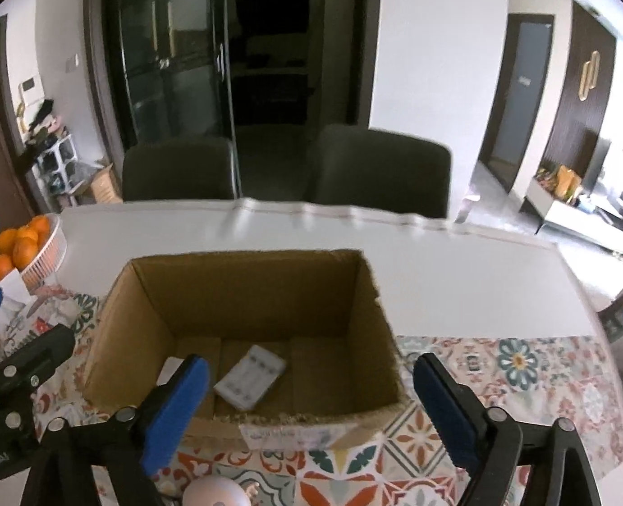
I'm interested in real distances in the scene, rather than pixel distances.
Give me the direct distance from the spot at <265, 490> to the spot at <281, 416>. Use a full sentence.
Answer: The 3D distance between the spot at <265, 490> and the spot at <281, 416> comes to 9.0 centimetres.
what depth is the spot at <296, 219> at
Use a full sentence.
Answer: The spot at <296, 219> is at a depth of 54.7 centimetres.
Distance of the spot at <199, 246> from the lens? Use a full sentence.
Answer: The camera sees the spot at <199, 246> at a depth of 48.4 centimetres.
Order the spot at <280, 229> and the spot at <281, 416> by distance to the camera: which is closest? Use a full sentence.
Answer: Comparing the spot at <280, 229> with the spot at <281, 416>, the nearer to the camera is the spot at <281, 416>.
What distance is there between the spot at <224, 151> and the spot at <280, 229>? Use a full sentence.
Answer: The direct distance between the spot at <224, 151> and the spot at <280, 229> works out to 25.2 centimetres.
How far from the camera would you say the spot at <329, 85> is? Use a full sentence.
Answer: In camera coordinates, the spot at <329, 85> has a depth of 129.5 centimetres.
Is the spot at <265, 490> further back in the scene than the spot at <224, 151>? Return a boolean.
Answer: False
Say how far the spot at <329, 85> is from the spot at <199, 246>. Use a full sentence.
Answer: The distance separating the spot at <329, 85> and the spot at <199, 246> is roughly 124.0 centimetres.
